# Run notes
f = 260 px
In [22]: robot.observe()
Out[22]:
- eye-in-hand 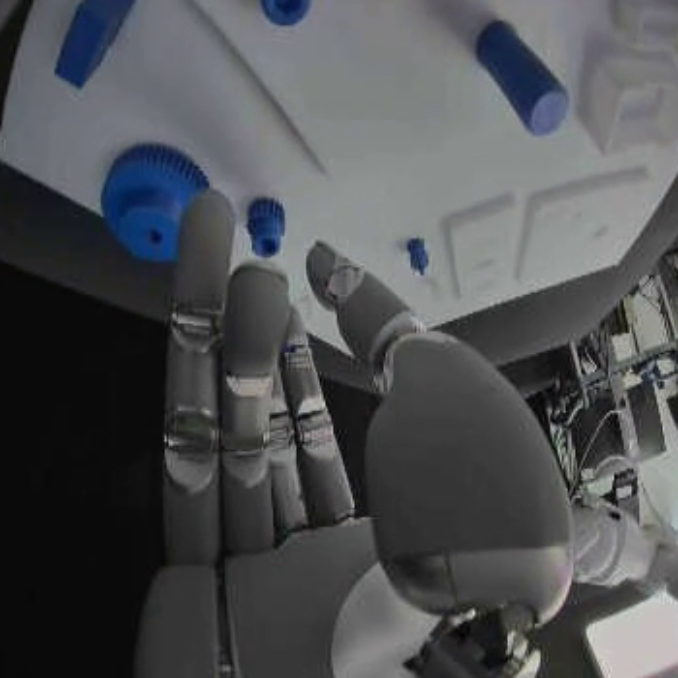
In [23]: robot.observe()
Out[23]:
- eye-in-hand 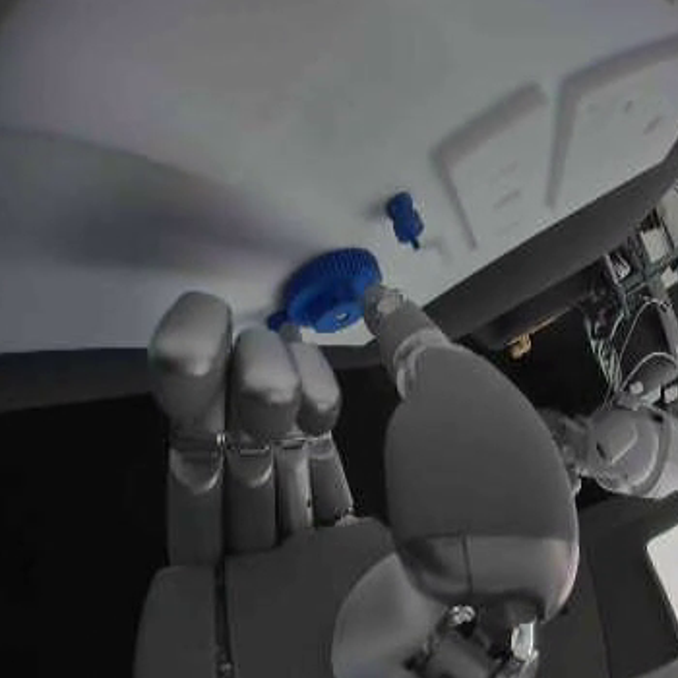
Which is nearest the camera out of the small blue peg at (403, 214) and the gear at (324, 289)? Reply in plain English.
Pretty sure it's the small blue peg.
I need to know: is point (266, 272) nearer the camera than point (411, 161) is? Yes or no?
no
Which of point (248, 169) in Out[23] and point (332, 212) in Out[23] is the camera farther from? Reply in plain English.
Point (332, 212) in Out[23].
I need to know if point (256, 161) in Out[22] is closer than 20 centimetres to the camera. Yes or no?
yes
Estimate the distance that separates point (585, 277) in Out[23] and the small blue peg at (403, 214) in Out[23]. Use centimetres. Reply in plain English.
The distance is about 136.6 centimetres.
